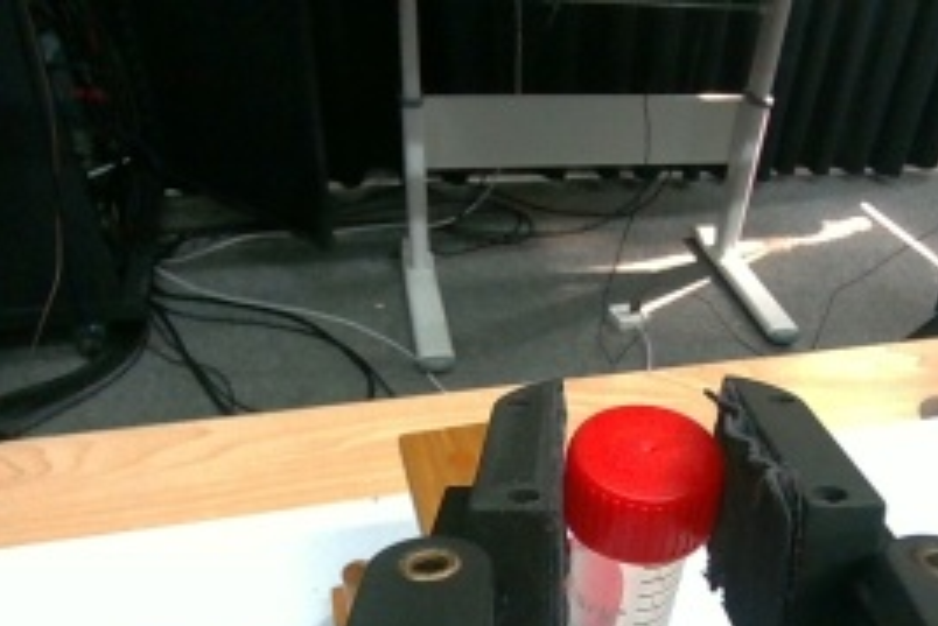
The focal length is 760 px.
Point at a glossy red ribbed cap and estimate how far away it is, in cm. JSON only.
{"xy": [645, 473], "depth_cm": 8.9}
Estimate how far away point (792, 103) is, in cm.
219.3
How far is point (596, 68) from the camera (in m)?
1.92
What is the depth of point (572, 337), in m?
1.57
